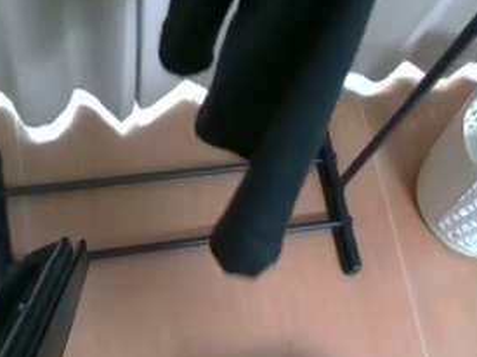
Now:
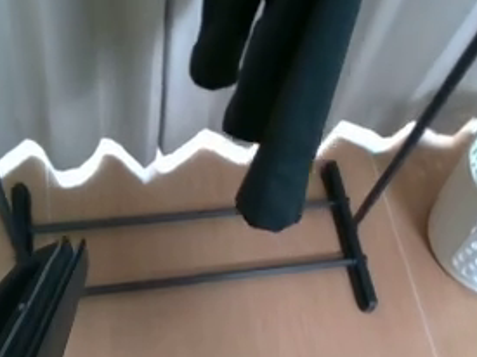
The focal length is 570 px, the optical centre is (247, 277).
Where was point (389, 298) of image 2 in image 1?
[373, 261]
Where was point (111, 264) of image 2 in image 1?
[89, 229]
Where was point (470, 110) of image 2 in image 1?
[468, 57]
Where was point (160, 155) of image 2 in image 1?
[137, 108]
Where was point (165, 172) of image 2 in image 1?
[144, 124]
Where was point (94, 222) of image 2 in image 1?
[70, 184]
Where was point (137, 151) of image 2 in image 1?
[113, 105]
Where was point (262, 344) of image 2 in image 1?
[244, 309]
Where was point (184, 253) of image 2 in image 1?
[164, 215]
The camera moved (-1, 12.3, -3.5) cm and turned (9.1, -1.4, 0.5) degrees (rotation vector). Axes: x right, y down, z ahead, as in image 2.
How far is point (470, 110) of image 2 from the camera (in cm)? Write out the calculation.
Match in image 1: (468, 57)
Lens distortion: small
Corrected for the turn = (468, 57) rotated by (-9.1, 1.4, -0.5) degrees = (472, 152)
Shift in y = 152 - 110 = 42 px
Pixels from centre = 152 - 277 = -125 px
Depth = (focal length × move down - pixels from centre × move ahead) / shift = (570 × 12.3 - (-125) × (-3.5)) / 42 = (7011 - 437.5) / 42 = 6573.5 / 42 = 156.5 cm
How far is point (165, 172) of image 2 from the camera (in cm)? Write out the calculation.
Match in image 1: (144, 124)
Lens distortion: small
Corrected for the turn = (144, 124) rotated by (-9.1, 1.4, -0.5) degrees = (160, 219)
Shift in y = 219 - 172 = 47 px
Pixels from centre = 219 - 277 = -58 px
Depth = (focal length × move down - pixels from centre × move ahead) / shift = (570 × 12.3 - (-58) × (-3.5)) / 47 = (7011 - 203) / 47 = 6808 / 47 = 144.9 cm
